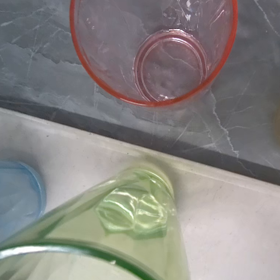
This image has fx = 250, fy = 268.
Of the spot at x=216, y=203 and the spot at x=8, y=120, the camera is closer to the spot at x=216, y=203.
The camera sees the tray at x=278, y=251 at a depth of 185 mm.
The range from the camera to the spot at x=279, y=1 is 198 mm.
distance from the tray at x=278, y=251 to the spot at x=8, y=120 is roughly 256 mm
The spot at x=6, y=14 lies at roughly 252 mm from the camera.
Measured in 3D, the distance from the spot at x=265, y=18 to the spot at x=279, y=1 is 17 mm.
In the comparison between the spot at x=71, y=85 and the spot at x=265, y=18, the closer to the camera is the spot at x=265, y=18.
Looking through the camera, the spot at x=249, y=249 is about 191 mm away.
